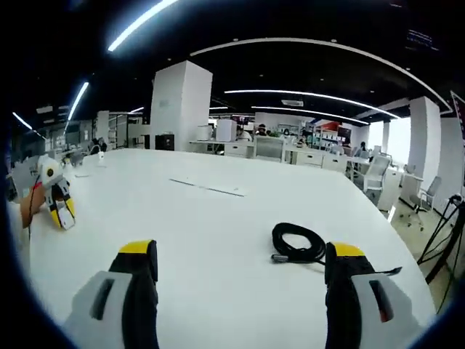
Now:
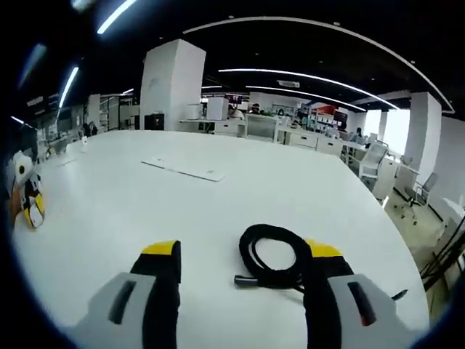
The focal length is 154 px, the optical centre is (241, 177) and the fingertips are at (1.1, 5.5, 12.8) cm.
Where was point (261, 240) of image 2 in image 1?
[285, 234]
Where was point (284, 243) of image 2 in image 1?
[303, 235]
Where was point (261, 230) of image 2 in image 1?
[285, 226]
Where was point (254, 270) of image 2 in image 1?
[284, 251]
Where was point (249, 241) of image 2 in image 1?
[278, 234]
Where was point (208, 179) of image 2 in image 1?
[236, 195]
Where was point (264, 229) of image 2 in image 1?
[288, 226]
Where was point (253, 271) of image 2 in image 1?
[283, 252]
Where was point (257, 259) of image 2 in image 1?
[286, 244]
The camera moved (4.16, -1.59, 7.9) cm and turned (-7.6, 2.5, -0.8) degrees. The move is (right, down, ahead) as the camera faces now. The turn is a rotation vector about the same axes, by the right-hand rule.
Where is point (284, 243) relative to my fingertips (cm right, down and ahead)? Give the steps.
In image 1: (303, 235)
Lens distortion: too large to triangulate
Depth by eye ≈ 19.3 cm
Right of the camera ≈ 6.0 cm
Down from the camera ≈ 9.1 cm
From the fingertips = (right, down, depth) - fingertips = (6.0, 9.1, 19.3) - (1.1, 5.5, 12.8) = (4.9, 3.6, 6.5) cm
Would closing now pinch that exact spot? no
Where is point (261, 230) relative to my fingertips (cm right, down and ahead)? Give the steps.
In image 1: (285, 226)
Lens distortion: too large to triangulate
Depth by eye ≈ 20.0 cm
Right of the camera ≈ 2.7 cm
Down from the camera ≈ 7.2 cm
From the fingertips = (right, down, depth) - fingertips = (2.7, 7.2, 20.0) - (1.1, 5.5, 12.8) = (1.6, 1.7, 7.2) cm
Would closing now pinch that exact spot? no
